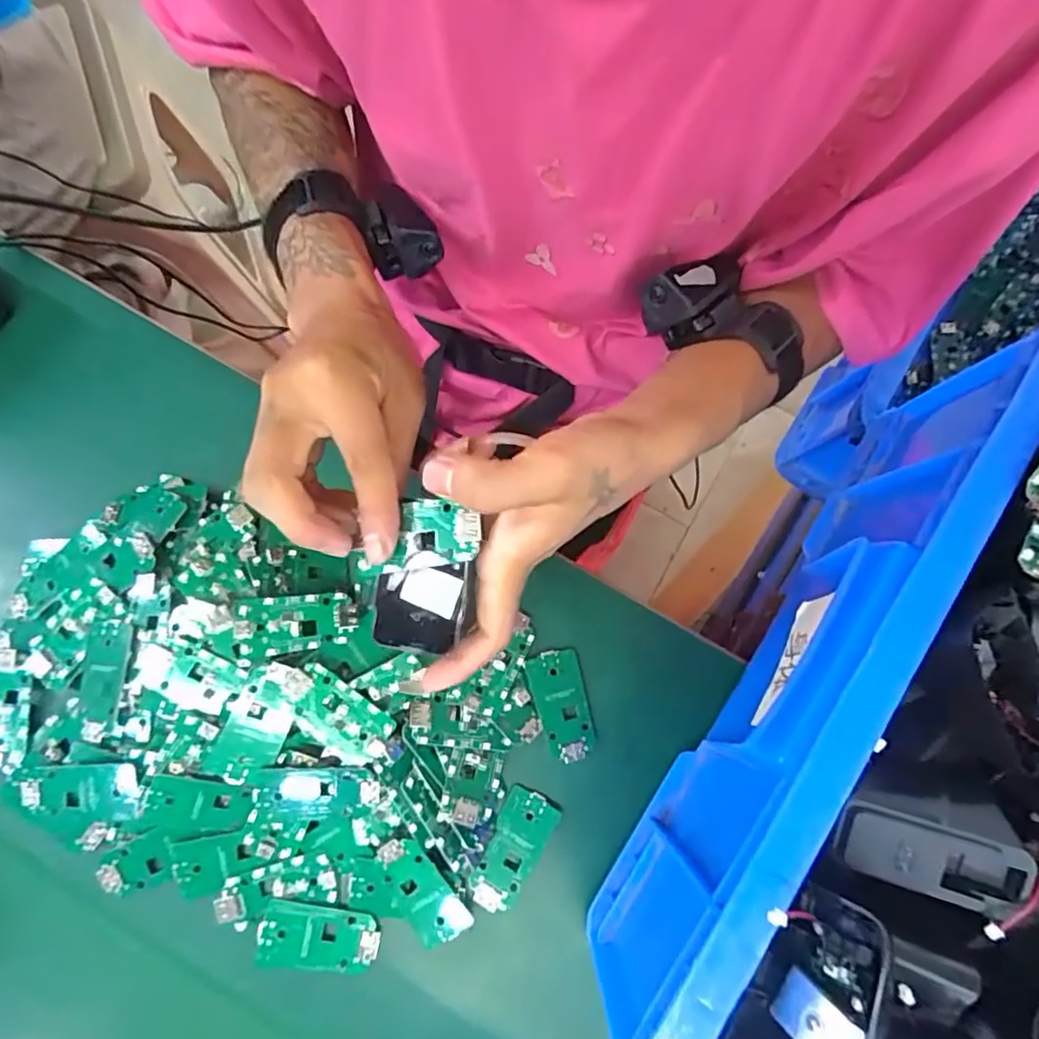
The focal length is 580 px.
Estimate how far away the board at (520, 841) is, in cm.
33.7
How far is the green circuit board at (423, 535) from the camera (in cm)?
26.1
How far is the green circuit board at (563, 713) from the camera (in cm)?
35.3
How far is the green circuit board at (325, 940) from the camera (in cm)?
31.6
